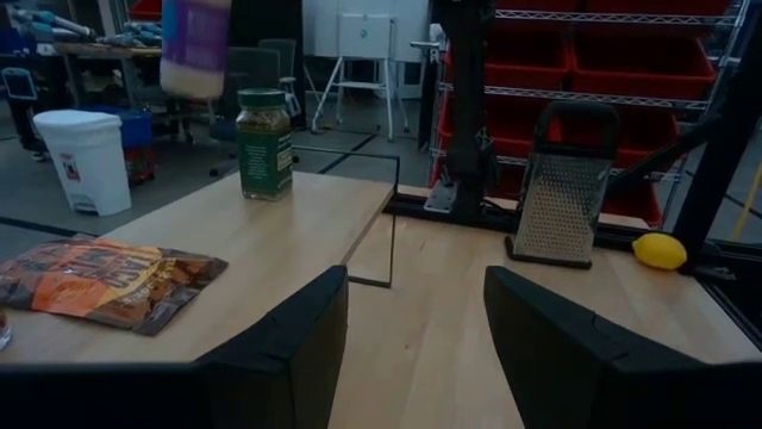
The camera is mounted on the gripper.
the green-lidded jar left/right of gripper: left
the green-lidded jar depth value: 37.6 cm
